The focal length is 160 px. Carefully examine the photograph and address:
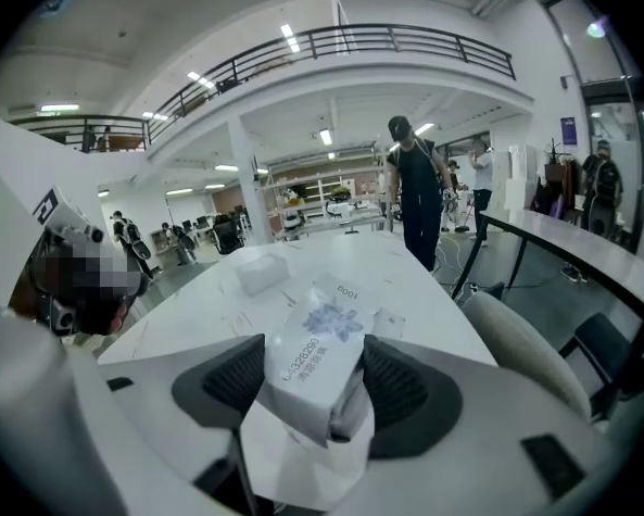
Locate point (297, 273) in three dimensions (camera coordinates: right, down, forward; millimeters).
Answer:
(-64, 40, 419)

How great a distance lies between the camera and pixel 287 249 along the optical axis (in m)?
0.622

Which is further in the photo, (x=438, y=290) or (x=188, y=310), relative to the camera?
(x=188, y=310)

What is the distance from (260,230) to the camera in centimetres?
256.7

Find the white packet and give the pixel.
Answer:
[319,340]

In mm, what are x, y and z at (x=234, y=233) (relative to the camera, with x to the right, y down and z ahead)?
(-2007, -572, 3441)

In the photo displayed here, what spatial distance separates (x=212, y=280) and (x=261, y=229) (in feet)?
7.425

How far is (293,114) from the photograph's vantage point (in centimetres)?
254.5

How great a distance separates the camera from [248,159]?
212.5cm

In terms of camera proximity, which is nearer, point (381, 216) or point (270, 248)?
point (270, 248)

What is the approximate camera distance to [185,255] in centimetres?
371.8

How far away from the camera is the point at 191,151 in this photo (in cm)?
267.4

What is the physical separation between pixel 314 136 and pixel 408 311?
14.454ft

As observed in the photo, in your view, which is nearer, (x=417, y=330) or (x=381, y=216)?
(x=417, y=330)

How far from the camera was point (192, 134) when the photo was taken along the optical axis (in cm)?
195.4

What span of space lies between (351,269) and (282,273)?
0.551ft

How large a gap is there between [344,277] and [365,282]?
52mm

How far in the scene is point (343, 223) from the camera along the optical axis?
255.0 cm
